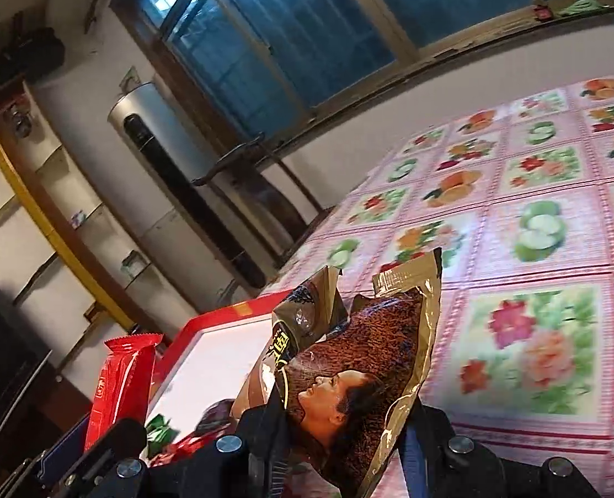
- Give me the direct distance from the spot at pixel (x=226, y=53) to the spot at pixel (x=338, y=40).
[a] 1.54 metres
[b] 0.76 metres
- b
- Give me the direct distance from the spot at pixel (x=209, y=362) to the spot at pixel (x=62, y=250).
[a] 1.80 metres
[b] 0.99 metres
- a
- Give me the direct distance from the spot at pixel (x=547, y=342) to the spot at pixel (x=381, y=253).
[a] 0.06 metres
[b] 0.11 metres
[c] 0.03 metres
[d] 0.23 metres
- d
- Which is nearer to us in this shot, the spot at pixel (x=209, y=362) or the spot at pixel (x=226, y=53)?
[a] the spot at pixel (x=209, y=362)
[b] the spot at pixel (x=226, y=53)
- a
- Does the gap between the lens and the spot at pixel (x=547, y=342) exceed 0.084 metres?
[a] No
[b] Yes
- b
